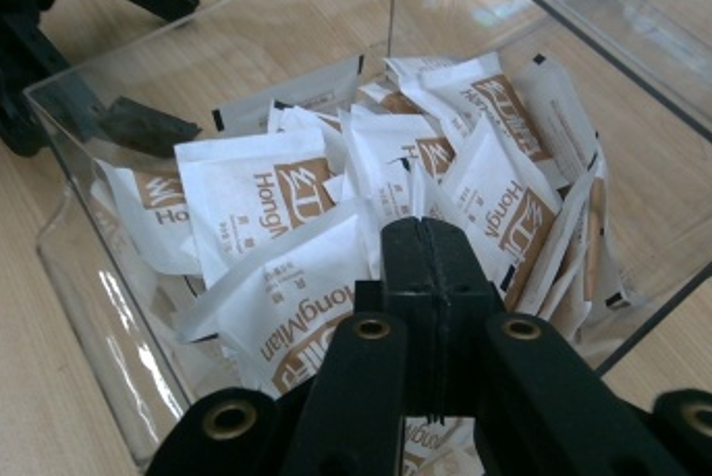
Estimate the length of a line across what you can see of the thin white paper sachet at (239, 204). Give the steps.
Physical size: about 4.2 cm
Endpoints: (192, 215), (322, 187)
Size in pixels = sqrt((322 - 192)^2 + (215 - 187)^2) = 133 px
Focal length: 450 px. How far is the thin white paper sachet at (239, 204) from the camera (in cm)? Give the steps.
Distance from the camera = focal length * physical size / size in pixels = 450 * 4.2 / 133 = 14.2 cm
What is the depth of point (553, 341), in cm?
6.9
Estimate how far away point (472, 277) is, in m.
0.086
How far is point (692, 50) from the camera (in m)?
0.276
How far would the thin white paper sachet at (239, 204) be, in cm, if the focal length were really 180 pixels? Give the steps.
Distance from the camera = focal length * physical size / size in pixels = 180 * 4.2 / 133 = 5.7 cm
